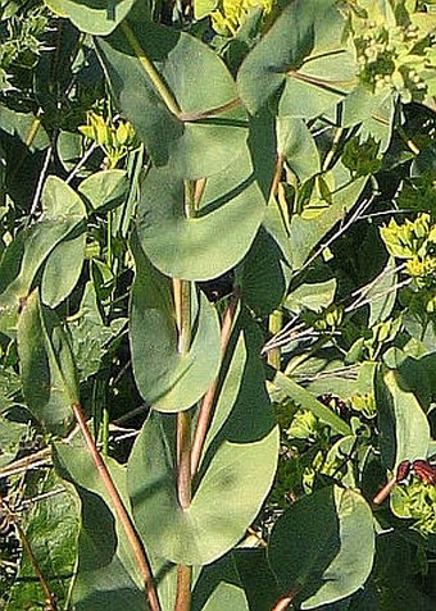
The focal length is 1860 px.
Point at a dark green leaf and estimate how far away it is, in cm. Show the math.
Location: (160, 342)
Opposite edges: (134, 236), (187, 407)
Size in the image = sqrt((187 - 134)^2 + (407 - 236)^2) = 179 px
Physical size ≈ 5.8 cm
Depth = focal length * physical size / size in the image = 1860 * 5.8 / 179 = 60.3 cm
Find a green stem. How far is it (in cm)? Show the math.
Location: (150, 71)
Opposite edges: (122, 22), (177, 115)
Size in the image = sqrt((177 - 122)^2 + (115 - 22)^2) = 108 px
Physical size ≈ 3.2 cm
Depth = focal length * physical size / size in the image = 1860 * 3.2 / 108 = 55.1 cm
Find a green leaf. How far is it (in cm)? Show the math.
Location: (216, 472)
Opposite edges: (164, 556), (251, 323)
Size in the image = sqrt((251 - 164)^2 + (556 - 323)^2) = 249 px
Physical size ≈ 8.4 cm
Depth = focal length * physical size / size in the image = 1860 * 8.4 / 249 = 62.7 cm
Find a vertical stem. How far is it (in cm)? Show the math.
Location: (118, 509)
Opposite edges: (75, 404), (159, 609)
Size in the image = sqrt((159 - 75)^2 + (609 - 404)^2) = 222 px
Physical size ≈ 7.7 cm
Depth = focal length * physical size / size in the image = 1860 * 7.7 / 222 = 64.5 cm
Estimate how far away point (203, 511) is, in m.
0.625
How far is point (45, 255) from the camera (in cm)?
71.8
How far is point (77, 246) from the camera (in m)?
0.721
